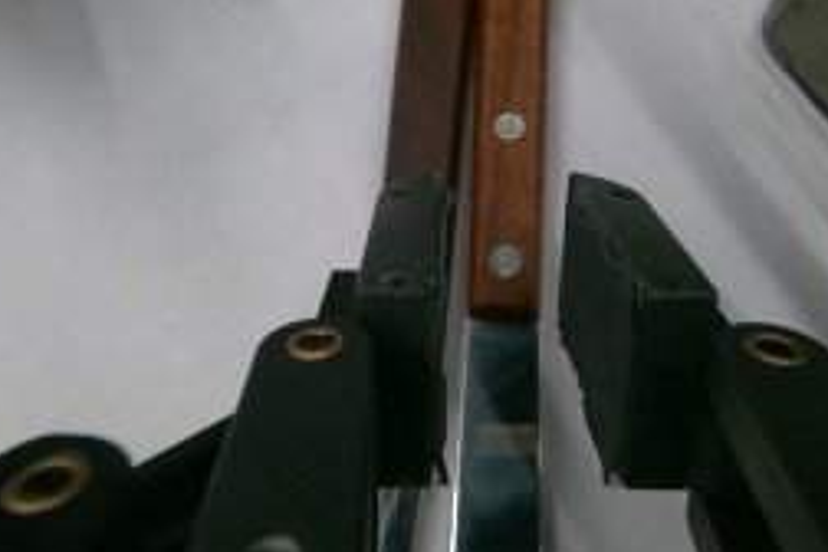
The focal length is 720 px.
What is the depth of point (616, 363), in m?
0.07
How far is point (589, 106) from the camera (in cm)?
15.2
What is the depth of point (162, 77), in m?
0.17
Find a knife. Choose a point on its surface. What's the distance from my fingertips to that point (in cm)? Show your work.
Where the fingertips would meet: at (489, 219), depth ≈ 11.2 cm
Knife: at (497, 448), depth ≈ 12.0 cm
Ahead = object depth - fingertip depth = 12.0 - 11.2 = 0.8 cm
Right of the fingertips ≈ 0.2 cm
Down from the fingertips ≈ 3.9 cm
Straight-line distance = sqrt(ahead^2 + right^2 + down^2) = sqrt(0.8^2 + 0.2^2 + 3.9^2) = 4.0 cm
